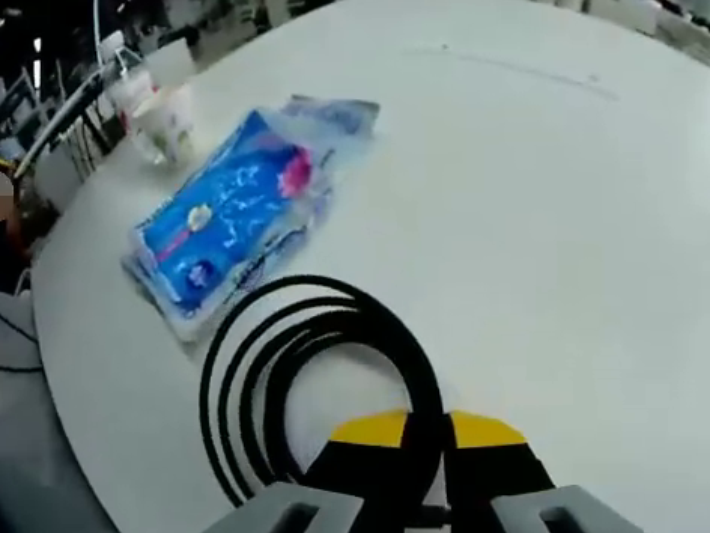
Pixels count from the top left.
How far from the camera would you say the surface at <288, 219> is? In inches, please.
About 7.8 inches.

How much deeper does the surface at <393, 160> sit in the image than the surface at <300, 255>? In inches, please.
1.2 inches.

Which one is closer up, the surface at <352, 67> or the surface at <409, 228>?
It looks like the surface at <409, 228> is nearer.

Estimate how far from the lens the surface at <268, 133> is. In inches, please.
I'd say 8.3 inches.

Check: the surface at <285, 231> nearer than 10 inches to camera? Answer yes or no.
yes

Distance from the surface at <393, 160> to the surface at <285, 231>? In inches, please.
It comes to 3.7 inches.

